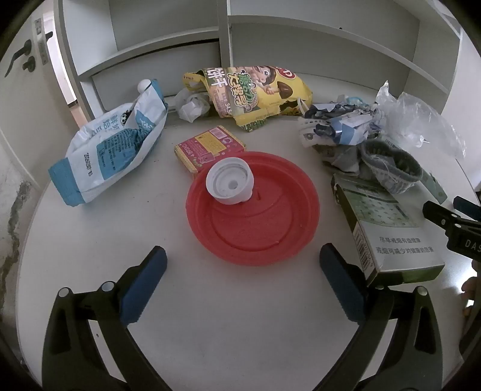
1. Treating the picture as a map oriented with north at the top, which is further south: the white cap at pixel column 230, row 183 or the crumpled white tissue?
The white cap.
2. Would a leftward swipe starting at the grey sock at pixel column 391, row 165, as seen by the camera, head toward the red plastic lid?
Yes.
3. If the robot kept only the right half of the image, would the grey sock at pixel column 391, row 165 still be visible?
Yes.
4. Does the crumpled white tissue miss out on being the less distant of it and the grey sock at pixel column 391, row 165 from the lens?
Yes.
